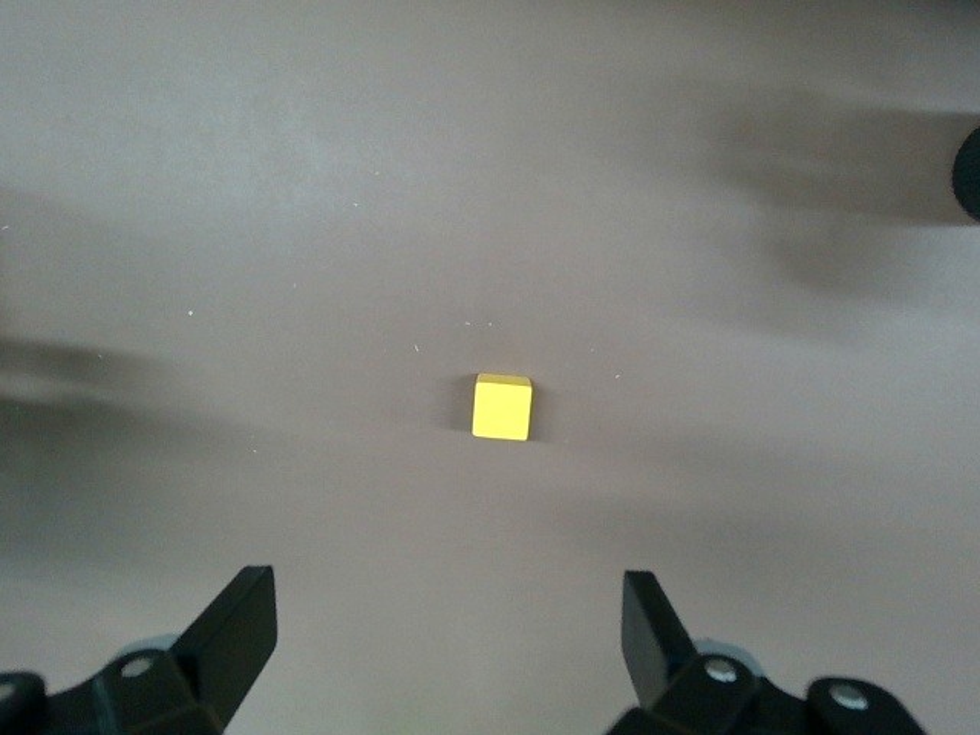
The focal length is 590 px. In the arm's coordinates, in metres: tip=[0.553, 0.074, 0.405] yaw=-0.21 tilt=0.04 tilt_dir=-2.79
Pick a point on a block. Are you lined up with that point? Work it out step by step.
Block: at (504, 408)
Spot straight below the gripper: (492, 379)
Gap right in the picture ~ 0.011 m
Gap up in the picture ~ -0.025 m
Picture right, in the arm's axes = (cos(yaw), sin(yaw)) = (cos(-0.21), sin(-0.21)) = (0.978, -0.208)
Picture up, in the arm's axes = (-sin(yaw), cos(yaw)) = (0.208, 0.978)
Move = gap right * picture right + gap up * picture up = 0.011 * (0.978, -0.208) + (-0.025) * (0.208, 0.978) = (0.006, -0.027) m
Goal = tip + move = (0.553, 0.074) + (0.006, -0.027) = (0.559, 0.047) m
Length of the move = sqrt(0.006**2 + (-0.027)**2) = 0.028 m
Lined up (within 0.02 m)? 0.028 >= 0.02, so no
